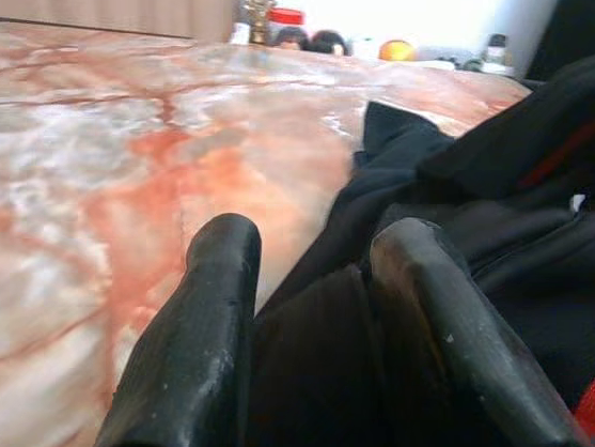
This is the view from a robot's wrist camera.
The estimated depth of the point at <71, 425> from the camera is 12.5 cm.
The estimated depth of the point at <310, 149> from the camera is 32.4 cm.
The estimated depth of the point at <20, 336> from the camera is 14.8 cm.
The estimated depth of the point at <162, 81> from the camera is 42.6 cm.
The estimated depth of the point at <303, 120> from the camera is 37.5 cm.
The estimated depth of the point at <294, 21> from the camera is 120.8 cm.
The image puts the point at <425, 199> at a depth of 21.4 cm.
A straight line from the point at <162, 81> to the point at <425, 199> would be 31.9 cm long.
